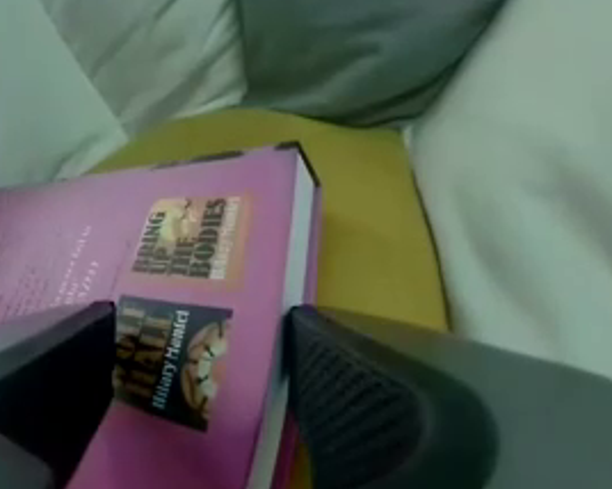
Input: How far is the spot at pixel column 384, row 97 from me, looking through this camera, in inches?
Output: 7.0 inches.
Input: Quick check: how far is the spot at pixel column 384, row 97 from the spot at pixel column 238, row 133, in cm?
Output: 9.5 centimetres.
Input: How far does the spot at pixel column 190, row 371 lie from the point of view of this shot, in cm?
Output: 9.6 centimetres.
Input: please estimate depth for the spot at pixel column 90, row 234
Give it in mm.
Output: 112 millimetres.
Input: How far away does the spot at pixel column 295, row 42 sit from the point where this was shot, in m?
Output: 0.176 metres.
